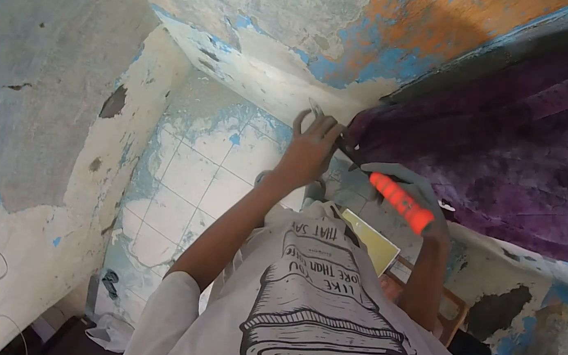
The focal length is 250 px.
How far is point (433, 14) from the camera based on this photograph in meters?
0.214

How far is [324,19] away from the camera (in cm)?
36.4

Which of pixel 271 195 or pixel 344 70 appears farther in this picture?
pixel 344 70

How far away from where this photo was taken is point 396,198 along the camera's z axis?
11.95 inches

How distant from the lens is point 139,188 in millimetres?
1438

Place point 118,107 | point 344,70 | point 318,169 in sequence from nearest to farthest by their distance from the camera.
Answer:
point 318,169
point 344,70
point 118,107

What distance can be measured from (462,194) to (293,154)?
0.536 meters

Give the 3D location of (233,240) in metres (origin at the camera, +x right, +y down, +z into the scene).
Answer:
(-0.088, 0.107, 0.413)

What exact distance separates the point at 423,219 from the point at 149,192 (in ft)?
5.195

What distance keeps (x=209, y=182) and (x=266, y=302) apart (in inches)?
51.41

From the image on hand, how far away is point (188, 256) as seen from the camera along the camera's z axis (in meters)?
0.377

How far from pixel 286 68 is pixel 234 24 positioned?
7.82 inches

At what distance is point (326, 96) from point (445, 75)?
0.426 meters

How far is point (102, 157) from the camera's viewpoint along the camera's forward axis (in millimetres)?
1031

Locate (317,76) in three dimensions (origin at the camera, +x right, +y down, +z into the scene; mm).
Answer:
(81, -255, 595)

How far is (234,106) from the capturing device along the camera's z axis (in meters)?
1.464

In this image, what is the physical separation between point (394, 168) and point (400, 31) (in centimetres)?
19.9

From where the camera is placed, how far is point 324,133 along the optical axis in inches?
16.99

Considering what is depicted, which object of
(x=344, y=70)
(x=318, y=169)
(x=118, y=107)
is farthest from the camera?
(x=118, y=107)

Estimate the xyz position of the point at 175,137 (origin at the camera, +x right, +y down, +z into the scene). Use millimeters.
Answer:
(-682, -242, 1458)

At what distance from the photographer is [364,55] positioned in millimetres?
397

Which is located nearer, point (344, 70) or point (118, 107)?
point (344, 70)

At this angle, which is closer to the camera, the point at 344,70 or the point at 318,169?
the point at 318,169
